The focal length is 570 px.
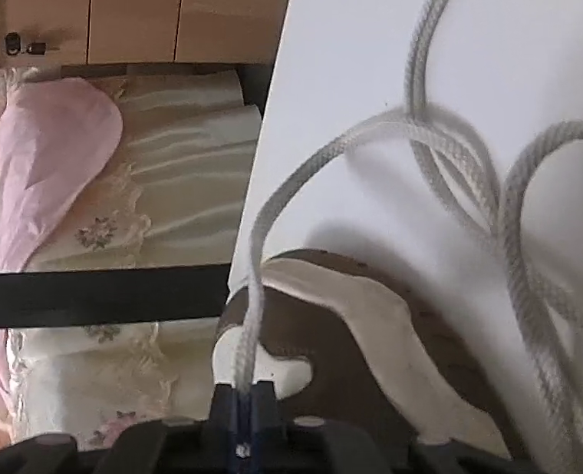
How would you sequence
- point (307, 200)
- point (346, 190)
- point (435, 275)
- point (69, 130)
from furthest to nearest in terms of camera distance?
point (69, 130), point (307, 200), point (346, 190), point (435, 275)

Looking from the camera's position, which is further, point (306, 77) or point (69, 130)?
point (69, 130)

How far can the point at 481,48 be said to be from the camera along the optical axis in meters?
0.16

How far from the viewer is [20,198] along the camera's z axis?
761 mm

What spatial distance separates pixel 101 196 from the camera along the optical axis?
2.517 feet

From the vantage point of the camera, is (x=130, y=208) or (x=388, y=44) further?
(x=130, y=208)

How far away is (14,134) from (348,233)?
0.85m

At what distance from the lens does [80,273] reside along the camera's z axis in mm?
389

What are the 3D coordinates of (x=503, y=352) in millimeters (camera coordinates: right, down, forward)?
(65, 34, 163)

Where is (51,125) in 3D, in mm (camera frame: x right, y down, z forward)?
(-401, -192, 894)

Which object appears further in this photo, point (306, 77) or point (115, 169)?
point (115, 169)

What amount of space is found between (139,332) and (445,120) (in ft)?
1.53

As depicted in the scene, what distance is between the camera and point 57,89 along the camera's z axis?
3.335ft

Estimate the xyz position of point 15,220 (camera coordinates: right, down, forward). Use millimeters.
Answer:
(-380, -26, 727)

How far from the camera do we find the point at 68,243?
2.255ft

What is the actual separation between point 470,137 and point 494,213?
0.03 m

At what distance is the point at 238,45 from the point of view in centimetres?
94.2

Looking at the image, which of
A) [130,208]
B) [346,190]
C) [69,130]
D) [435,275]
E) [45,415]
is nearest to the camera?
[435,275]

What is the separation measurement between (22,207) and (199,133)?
0.32 m

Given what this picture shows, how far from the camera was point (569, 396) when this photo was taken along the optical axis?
138 mm

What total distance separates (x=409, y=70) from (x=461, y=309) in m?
0.08

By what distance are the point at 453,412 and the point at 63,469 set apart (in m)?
0.10

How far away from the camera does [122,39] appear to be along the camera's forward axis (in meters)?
0.84
